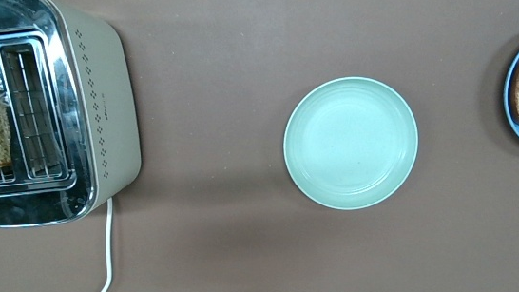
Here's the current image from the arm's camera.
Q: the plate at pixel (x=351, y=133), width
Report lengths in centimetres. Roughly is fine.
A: 20
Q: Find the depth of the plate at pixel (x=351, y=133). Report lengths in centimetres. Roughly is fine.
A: 56
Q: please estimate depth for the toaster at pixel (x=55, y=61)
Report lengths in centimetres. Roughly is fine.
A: 37
